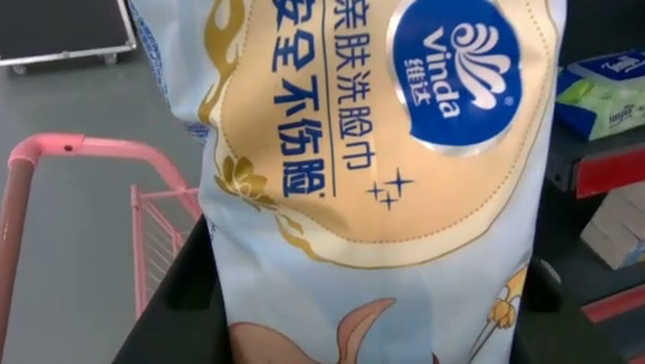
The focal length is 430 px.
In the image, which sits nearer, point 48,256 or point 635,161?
point 635,161

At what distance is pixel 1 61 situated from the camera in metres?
2.07

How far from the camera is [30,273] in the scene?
54.69 inches

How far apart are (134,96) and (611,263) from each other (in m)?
2.03

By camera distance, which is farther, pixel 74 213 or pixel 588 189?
pixel 74 213

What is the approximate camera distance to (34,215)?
1.53m

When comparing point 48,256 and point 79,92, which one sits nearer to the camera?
point 48,256

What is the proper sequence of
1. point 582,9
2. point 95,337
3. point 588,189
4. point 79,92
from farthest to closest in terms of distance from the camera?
point 79,92
point 95,337
point 582,9
point 588,189

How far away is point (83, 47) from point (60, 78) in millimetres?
197

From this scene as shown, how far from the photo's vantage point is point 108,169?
1.72 meters

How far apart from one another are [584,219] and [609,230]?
10.4 centimetres

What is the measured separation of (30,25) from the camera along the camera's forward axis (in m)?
2.04

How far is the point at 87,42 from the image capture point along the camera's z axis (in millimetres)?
2164

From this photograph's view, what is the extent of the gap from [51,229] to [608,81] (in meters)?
1.68

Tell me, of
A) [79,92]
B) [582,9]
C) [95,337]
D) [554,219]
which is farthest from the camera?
[79,92]

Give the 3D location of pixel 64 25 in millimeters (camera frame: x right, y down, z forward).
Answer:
(-1255, -758, 2081)

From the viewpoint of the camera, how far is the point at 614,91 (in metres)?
0.47

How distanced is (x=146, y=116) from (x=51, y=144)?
150.7cm

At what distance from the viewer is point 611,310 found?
2.717 feet

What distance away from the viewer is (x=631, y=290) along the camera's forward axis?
33.31 inches

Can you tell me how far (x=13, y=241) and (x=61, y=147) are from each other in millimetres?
186

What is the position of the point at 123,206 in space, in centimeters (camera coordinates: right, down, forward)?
(-75.0, 9.3, 159.8)

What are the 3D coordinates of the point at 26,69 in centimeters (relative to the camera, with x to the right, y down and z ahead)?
(-151.6, -57.4, 218.1)
